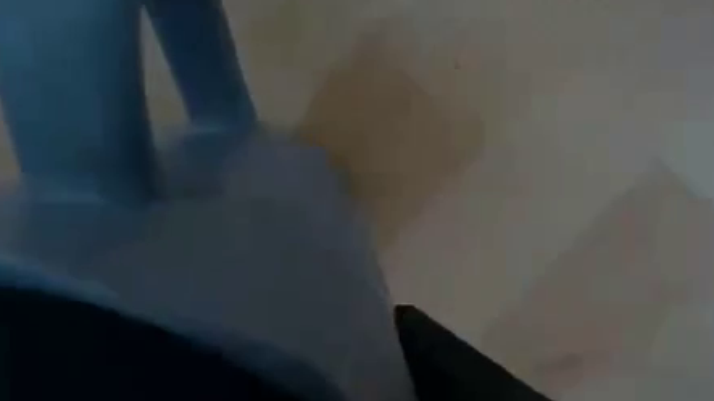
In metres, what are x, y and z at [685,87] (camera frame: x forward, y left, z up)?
(0.142, -0.086, 0.029)

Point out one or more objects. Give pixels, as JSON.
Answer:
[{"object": "pale blue mug", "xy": [181, 263]}]

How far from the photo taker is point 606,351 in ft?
0.563

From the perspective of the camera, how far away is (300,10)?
0.415 ft

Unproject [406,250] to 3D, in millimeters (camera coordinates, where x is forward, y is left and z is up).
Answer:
(152, -14, -15)

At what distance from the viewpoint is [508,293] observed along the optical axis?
16.0cm

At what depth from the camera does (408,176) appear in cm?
14.4

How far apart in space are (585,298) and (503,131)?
0.062 meters

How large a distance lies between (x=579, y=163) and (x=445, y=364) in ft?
0.306

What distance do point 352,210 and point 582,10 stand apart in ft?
0.248

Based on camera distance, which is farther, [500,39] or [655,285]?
[655,285]

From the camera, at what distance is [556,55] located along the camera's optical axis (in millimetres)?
136

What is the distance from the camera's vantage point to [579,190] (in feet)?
0.492

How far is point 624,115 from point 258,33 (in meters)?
0.098

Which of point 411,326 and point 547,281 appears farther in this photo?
point 547,281

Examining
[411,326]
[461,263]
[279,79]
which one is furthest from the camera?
[461,263]

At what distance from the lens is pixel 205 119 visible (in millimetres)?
128

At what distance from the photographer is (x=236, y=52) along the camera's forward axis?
0.414 ft
